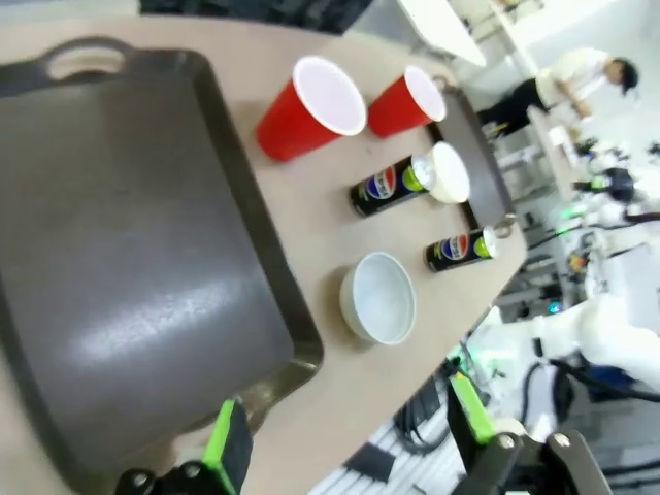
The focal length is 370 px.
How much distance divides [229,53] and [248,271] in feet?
0.987

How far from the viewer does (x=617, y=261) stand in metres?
2.056

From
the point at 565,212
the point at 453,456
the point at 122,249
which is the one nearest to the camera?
the point at 122,249

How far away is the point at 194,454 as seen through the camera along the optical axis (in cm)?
9.0

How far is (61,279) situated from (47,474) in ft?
0.542

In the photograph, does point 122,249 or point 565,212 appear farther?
point 565,212

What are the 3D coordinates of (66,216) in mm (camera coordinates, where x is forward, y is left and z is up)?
(267, 218, 34)

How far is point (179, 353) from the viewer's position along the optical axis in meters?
0.315

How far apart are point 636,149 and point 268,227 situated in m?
3.236

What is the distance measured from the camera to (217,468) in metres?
0.086

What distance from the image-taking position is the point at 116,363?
27.3 cm

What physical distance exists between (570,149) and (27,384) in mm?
2595

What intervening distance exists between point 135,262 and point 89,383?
11.4 centimetres

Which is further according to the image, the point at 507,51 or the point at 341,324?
the point at 507,51

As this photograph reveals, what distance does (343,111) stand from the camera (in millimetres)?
385

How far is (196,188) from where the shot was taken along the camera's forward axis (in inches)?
14.27

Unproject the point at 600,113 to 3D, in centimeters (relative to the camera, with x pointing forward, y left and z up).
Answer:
(230.6, -228.9, 116.3)

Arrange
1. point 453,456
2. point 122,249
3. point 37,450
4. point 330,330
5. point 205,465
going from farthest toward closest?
point 453,456 → point 330,330 → point 122,249 → point 37,450 → point 205,465

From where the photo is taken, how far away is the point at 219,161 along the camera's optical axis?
1.264 feet

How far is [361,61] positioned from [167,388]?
641 mm

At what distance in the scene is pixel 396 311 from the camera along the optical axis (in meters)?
0.488

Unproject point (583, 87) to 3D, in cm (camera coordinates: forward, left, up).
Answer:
(151.8, -140.6, 90.7)
